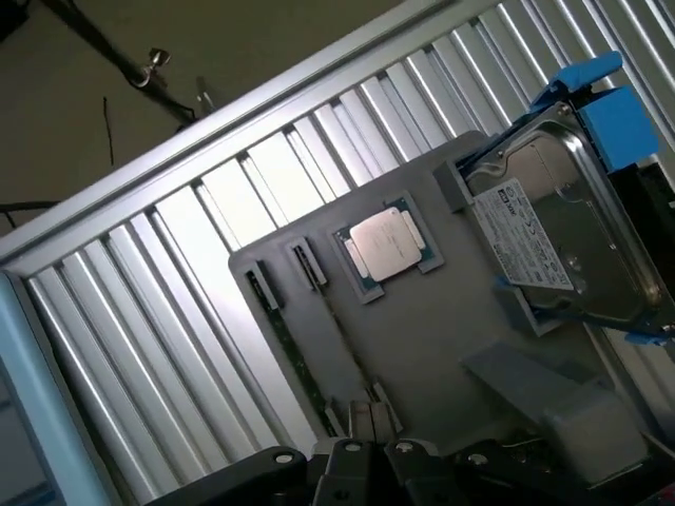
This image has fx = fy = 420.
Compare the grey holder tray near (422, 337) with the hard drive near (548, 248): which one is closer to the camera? Looks like the hard drive.
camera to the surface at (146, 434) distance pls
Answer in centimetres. Approximately 30.1 centimetres.
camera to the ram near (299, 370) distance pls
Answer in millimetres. The depth is 275 millimetres.
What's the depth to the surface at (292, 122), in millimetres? The depth is 307 millimetres.
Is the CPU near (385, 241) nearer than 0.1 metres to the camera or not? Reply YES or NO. NO
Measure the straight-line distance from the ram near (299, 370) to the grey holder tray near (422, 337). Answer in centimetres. Around 9.0 centimetres, point to point.
